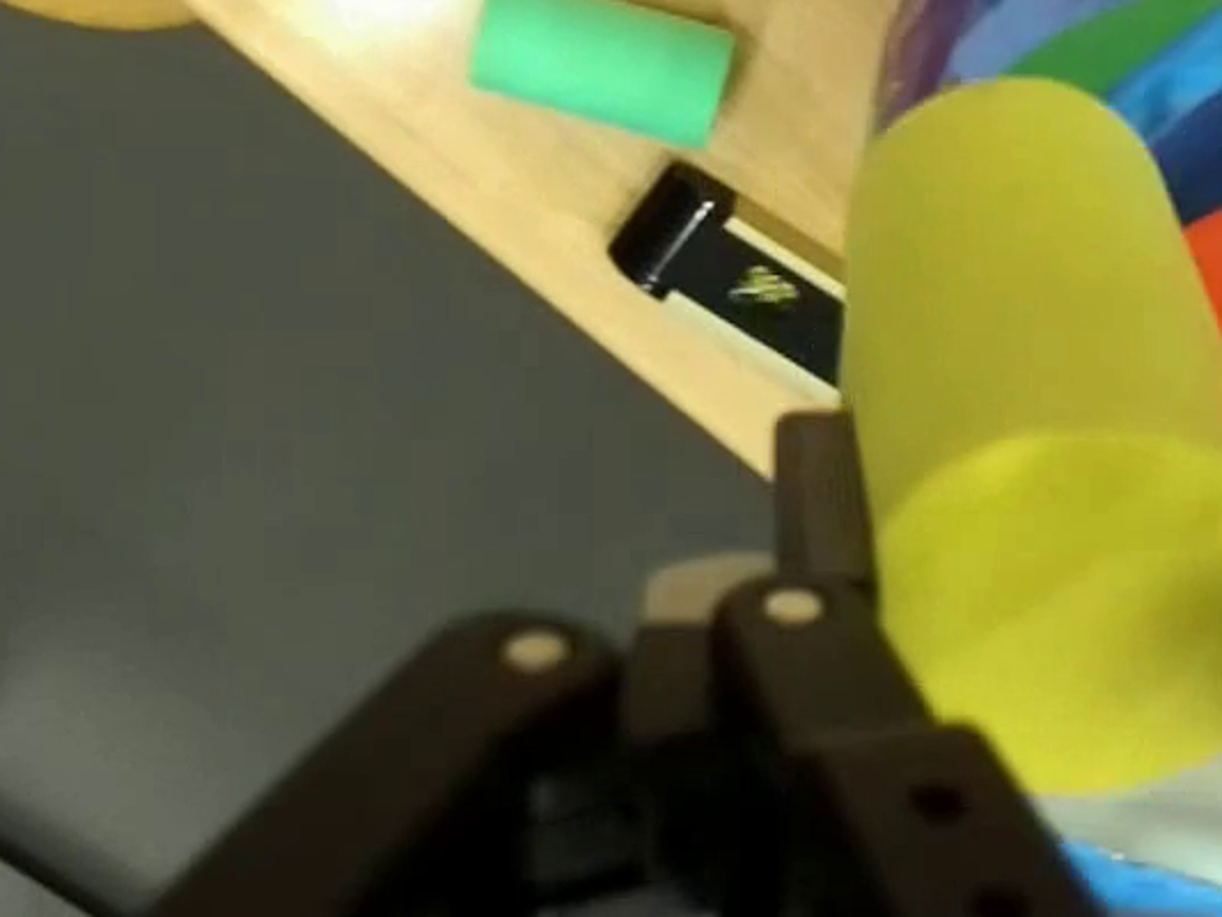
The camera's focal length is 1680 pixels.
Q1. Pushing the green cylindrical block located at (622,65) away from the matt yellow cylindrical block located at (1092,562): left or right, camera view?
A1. left

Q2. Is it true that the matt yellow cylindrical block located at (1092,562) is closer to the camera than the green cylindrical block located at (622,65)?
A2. yes

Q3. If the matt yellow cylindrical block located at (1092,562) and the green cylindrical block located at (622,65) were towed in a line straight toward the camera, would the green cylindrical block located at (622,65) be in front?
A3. no

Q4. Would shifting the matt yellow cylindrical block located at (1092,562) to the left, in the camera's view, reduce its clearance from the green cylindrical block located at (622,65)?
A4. yes

